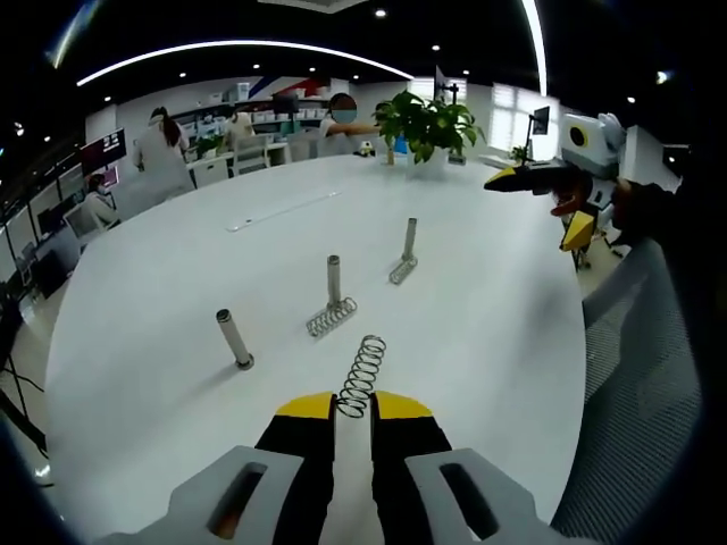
What's the additional depth of the potted plant near column 426, row 119 compared with the thin silver coil spring near column 364, row 375?
A) 71cm
B) 45cm
Answer: B
Distance between the thin silver coil spring near column 364, row 375 and the potted plant near column 426, row 119 please
A) 78cm
B) 158cm
Answer: A
Checking: how far is the spot at column 448, row 258 from the spot at column 172, row 405?
A) 11cm
B) 37cm
C) 17cm
D) 25cm
Answer: B
Say the depth of the spot at column 419, row 100.
A) 221cm
B) 99cm
C) 66cm
D) 148cm
Answer: C
Does the spot at column 172, row 405 or the spot at column 451, row 181 sit farther from the camera?
A) the spot at column 451, row 181
B) the spot at column 172, row 405
Answer: A
What is the direct line distance between the spot at column 460, row 287 and the spot at column 419, row 100?
A) 77cm
B) 37cm
Answer: A
How far away from the viewer does the spot at column 320, row 407 sit?
A) 5cm
B) 29cm
C) 16cm
D) 9cm
Answer: D
